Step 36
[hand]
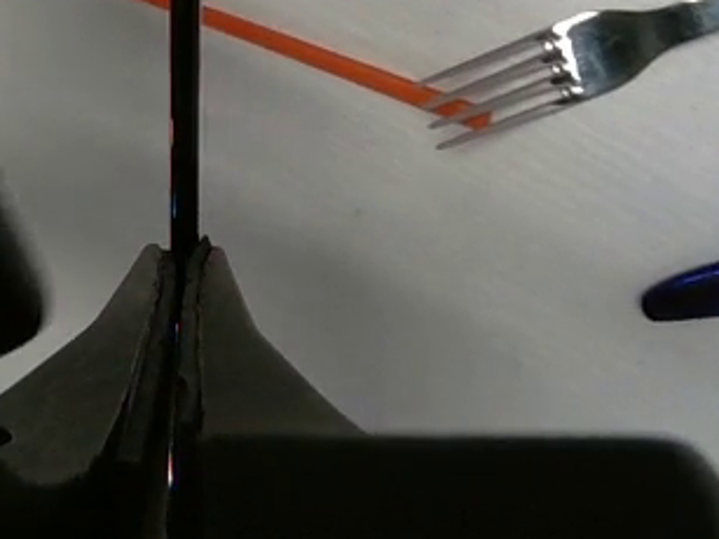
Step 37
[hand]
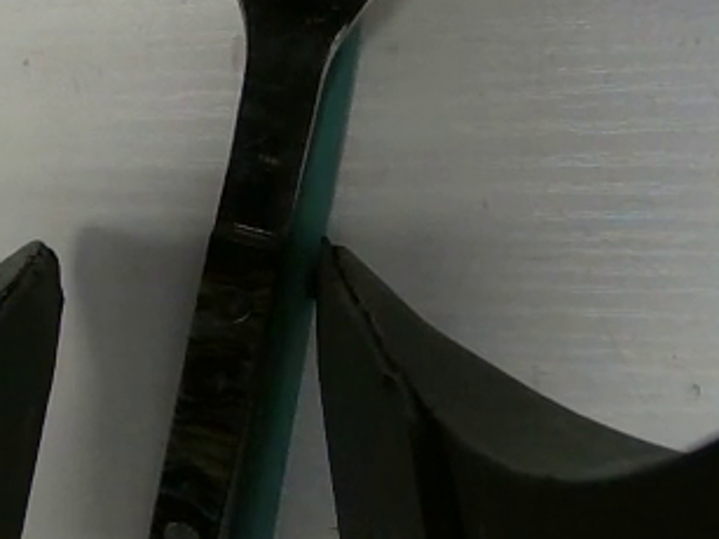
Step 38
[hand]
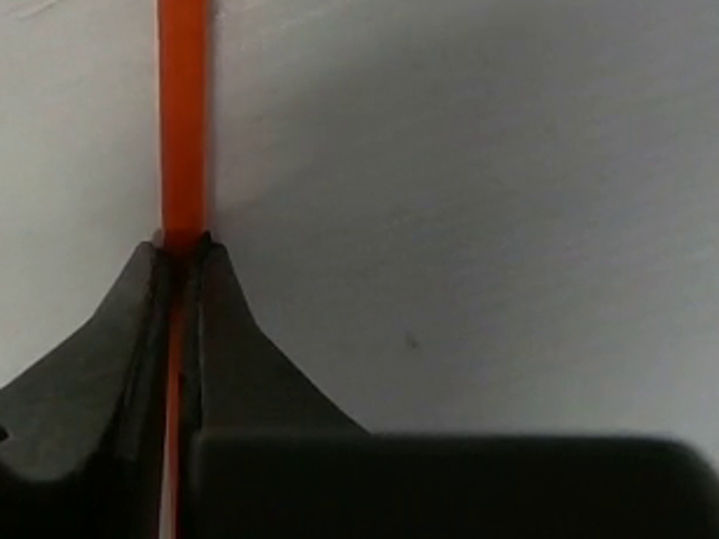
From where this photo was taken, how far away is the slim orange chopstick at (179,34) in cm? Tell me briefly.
Roughly 12.4 cm.
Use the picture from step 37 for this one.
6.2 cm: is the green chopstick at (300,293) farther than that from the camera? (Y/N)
Y.
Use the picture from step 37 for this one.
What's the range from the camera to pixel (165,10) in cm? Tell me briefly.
Depth: 14.1 cm.
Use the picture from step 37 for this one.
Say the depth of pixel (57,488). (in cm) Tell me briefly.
17.2 cm from the camera.
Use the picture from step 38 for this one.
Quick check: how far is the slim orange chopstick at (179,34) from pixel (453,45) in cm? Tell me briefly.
That's roughly 3.8 cm.
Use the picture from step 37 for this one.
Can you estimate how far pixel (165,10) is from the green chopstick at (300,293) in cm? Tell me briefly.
5.1 cm or so.
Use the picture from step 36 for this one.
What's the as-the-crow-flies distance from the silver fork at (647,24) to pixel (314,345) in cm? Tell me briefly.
Around 14.5 cm, point to point.
